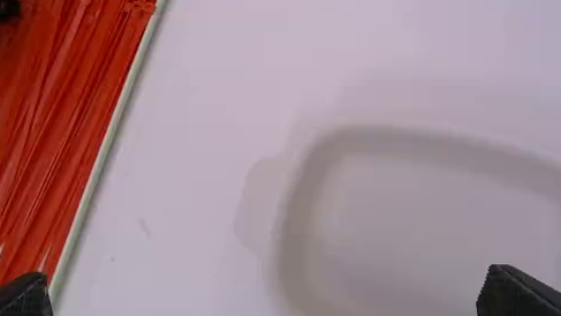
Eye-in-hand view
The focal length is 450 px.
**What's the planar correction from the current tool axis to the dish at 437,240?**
11.0 cm right; 12.0 cm down

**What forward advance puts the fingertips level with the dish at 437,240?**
16.1 cm

